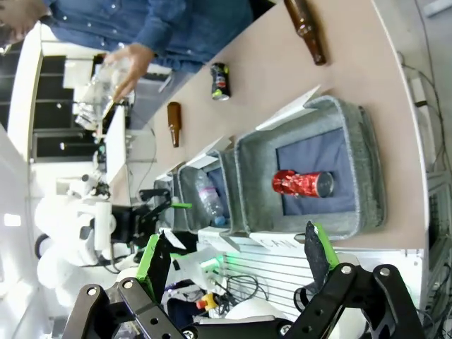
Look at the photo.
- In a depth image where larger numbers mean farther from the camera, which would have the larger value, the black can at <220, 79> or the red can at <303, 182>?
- the black can
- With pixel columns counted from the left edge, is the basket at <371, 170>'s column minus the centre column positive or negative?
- positive
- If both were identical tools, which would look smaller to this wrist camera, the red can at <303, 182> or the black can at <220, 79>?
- the black can
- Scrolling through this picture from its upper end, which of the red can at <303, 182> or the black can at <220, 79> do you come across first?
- the black can
